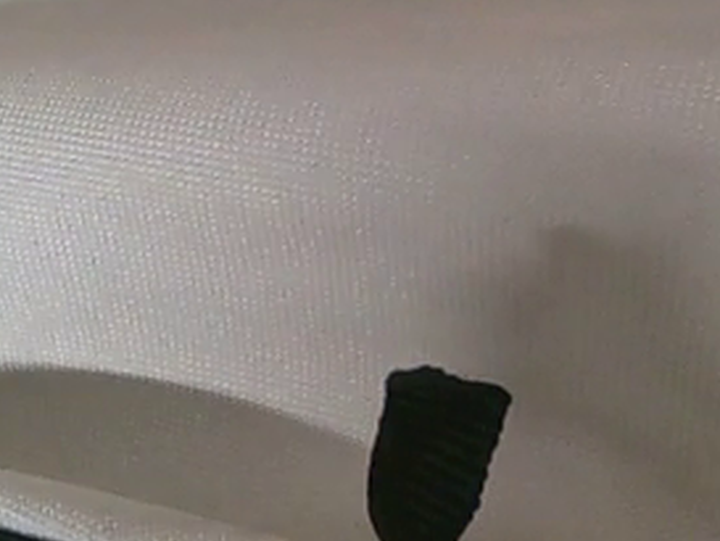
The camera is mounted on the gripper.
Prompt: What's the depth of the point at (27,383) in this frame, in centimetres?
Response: The camera is 17.4 cm from the point at (27,383).

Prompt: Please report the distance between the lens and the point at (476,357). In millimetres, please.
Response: It's about 165 mm away.

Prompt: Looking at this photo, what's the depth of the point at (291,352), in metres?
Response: 0.168 m, roughly.

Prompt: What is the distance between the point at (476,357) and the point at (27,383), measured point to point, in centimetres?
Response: Estimated: 7.4 cm.

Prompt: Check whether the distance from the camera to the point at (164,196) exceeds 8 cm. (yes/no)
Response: Yes

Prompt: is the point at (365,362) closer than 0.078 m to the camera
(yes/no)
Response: No

